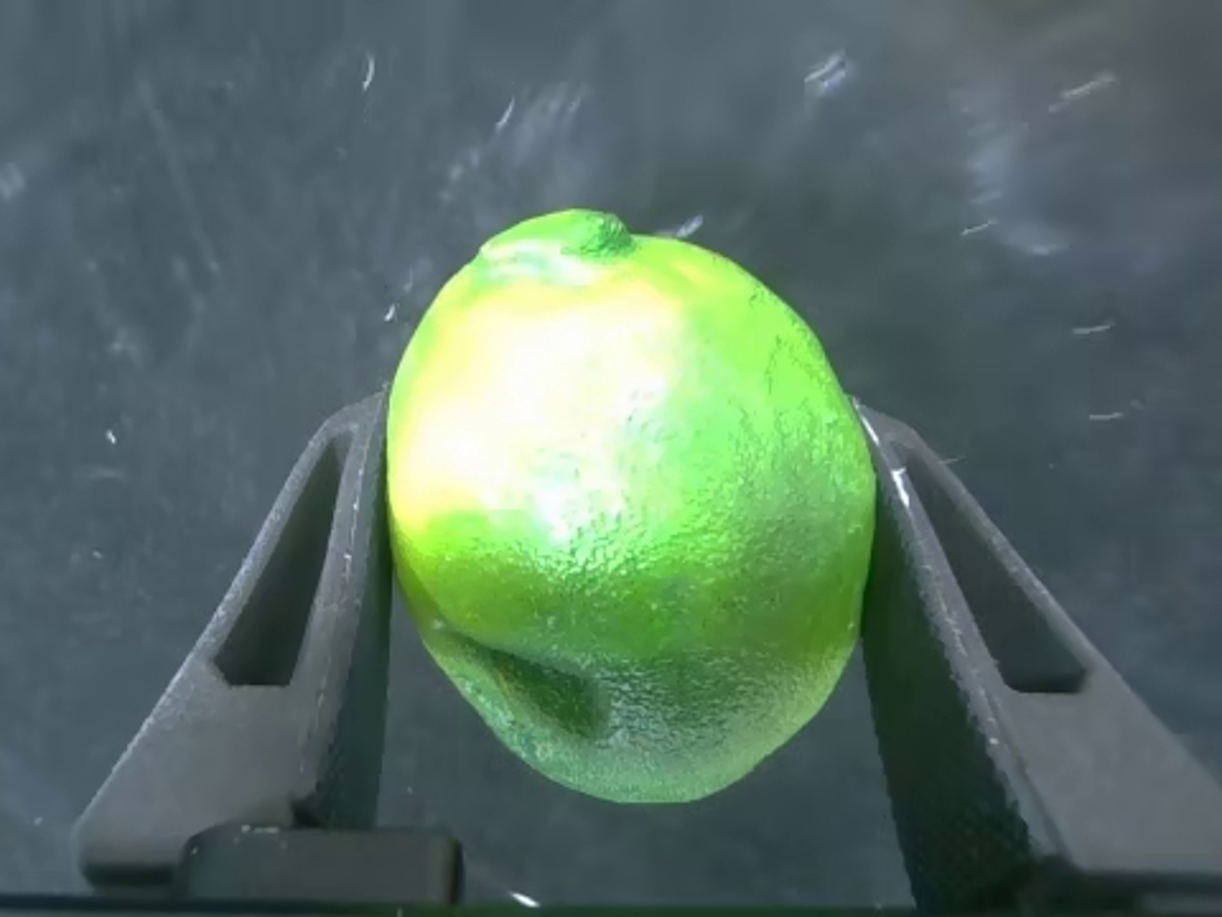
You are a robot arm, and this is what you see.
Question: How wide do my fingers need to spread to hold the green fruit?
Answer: 5.6cm

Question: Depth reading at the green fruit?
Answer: 8.4cm

